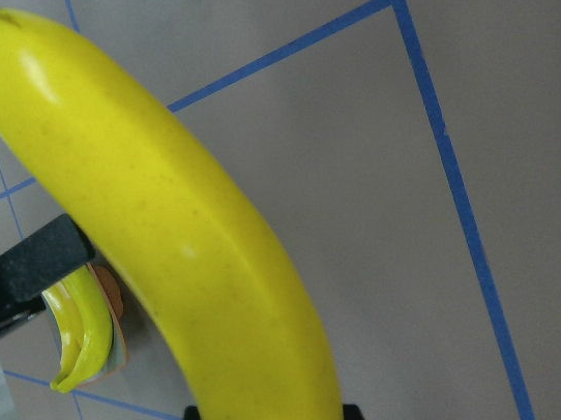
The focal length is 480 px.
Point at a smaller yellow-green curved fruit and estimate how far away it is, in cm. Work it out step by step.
Pixel: (79, 282)
Edges: (79, 382), (90, 273)
Size in pixels = √((90 - 79)² + (382 - 273)²) = 110 px
Real size ≈ 15.8 cm
Depth = focal length · real size / size in pixels = 480 · 15.8 / 110 = 68.9 cm
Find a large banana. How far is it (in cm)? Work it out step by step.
Pixel: (212, 274)
Edges: (104, 253), (222, 168)
Size in pixels = √((222 - 104)² + (253 - 168)²) = 145 px
Real size ≈ 4.0 cm
Depth = focal length · real size / size in pixels = 480 · 4.0 / 145 = 13.2 cm
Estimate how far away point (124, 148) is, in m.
0.120
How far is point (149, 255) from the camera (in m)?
0.124
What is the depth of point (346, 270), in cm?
41.7
